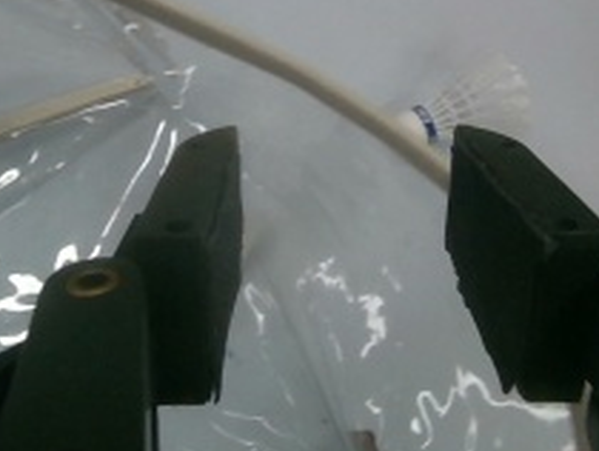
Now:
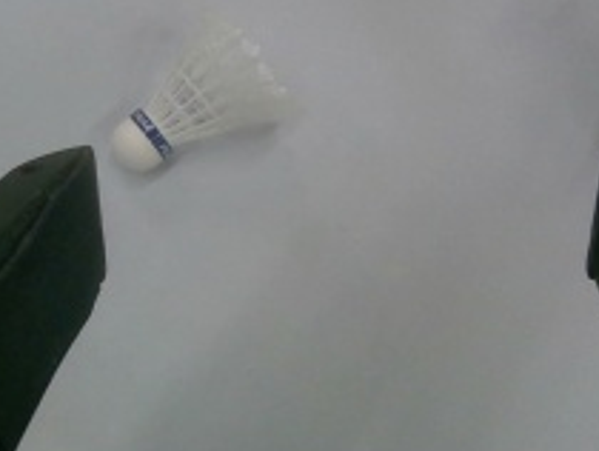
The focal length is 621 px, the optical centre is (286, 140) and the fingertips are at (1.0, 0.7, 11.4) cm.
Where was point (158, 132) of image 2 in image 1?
[433, 126]
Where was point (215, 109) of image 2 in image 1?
[479, 119]
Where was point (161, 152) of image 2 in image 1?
[430, 140]
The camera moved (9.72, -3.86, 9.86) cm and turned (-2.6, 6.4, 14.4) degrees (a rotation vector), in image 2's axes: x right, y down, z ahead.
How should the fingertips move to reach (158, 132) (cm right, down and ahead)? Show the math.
Match in image 1: (433, 126)
Lens distortion: small
Corrected for the turn = (433, 126) rotated by (2.6, -6.4, -14.4) degrees = (351, 72)
Shift in x = 351 − 158 = 193 px
Pixels from centre = 351 − 286 = 65 px
Depth = (focal length × move right − pixels from centre × move ahead) / shift = (621 × 9.72 − 65 × 9.86) / 193 = (6036.12 − 640.9) / 193 = 5395.22 / 193 = 28.0 cm
Right of the camera = (x − centre x) × depth / focal length = (158 − 286) × 28.0 / 621 = -5.8 cm
Down from the camera = (y − centre y) × depth / focal length = (132 − 140) × 28.0 / 621 = -0.4 cm
From the fingertips = (right, down, depth) − fingertips = (-5.8, -0.4, 28.0) − (1.0, 0.7, 11.4) = (-6.8, -1.1, 16.6) cm
Is that point where the fingertips would close? no
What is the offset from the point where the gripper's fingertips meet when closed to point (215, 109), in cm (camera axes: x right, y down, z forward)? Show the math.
Match in image 1: (479, 119)
Lens distortion: small
Corrected for the turn = (479, 119) rotated by (2.6, -6.4, -14.4) degrees = (392, 54)
Shift in x = 392 − 215 = 177 px
Pixels from centre = 392 − 286 = 106 px
Depth = (focal length × move right − pixels from centre × move ahead) / shift = (621 × 9.72 − 106 × 9.86) / 177 = (6036.12 − 1045.16) / 177 = 4990.96 / 177 = 28.2 cm
Right of the camera = (x − centre x) × depth / focal length = (215 − 286) × 28.2 / 621 = -3.2 cm
Down from the camera = (y − centre y) × depth / focal length = (109 − 140) × 28.2 / 621 = -1.4 cm
From the fingertips = (right, down, depth) − fingertips = (-3.2, -1.4, 28.2) − (1.0, 0.7, 11.4) = (-4.2, -2.1, 16.8) cm
Is that point where the fingertips would close? no
